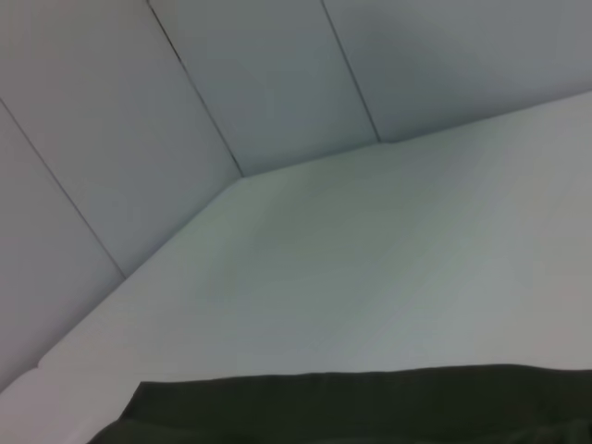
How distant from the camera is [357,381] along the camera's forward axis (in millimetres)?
503

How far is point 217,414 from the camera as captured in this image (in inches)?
21.98

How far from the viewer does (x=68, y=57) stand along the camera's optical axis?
1.02 meters

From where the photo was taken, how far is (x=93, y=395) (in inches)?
28.50

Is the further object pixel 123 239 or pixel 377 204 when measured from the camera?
pixel 123 239

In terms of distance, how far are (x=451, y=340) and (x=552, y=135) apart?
1.337ft

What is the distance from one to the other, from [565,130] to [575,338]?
16.32 inches

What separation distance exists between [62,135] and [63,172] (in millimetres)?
66

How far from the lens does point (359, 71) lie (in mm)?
1014

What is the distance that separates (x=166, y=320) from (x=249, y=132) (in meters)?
0.54

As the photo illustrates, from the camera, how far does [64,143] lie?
39.58 inches

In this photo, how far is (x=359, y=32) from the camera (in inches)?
38.27

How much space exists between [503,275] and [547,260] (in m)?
0.04

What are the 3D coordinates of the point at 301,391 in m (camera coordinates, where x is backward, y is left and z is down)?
(-0.527, 0.001, 0.158)

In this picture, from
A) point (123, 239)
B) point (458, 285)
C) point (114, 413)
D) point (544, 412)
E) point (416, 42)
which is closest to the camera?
point (544, 412)

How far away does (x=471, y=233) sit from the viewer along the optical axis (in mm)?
637

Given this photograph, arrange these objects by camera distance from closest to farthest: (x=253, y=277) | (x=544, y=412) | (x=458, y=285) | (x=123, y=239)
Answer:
(x=544, y=412) < (x=458, y=285) < (x=253, y=277) < (x=123, y=239)

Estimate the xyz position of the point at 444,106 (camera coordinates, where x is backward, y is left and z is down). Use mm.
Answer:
(-973, -246, -202)

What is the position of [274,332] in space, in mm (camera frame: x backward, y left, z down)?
(-645, 32, 126)

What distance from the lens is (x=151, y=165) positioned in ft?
3.75

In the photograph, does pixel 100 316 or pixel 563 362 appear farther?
pixel 100 316

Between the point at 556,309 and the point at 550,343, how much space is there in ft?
0.14

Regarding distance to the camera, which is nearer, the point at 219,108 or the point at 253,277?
the point at 253,277
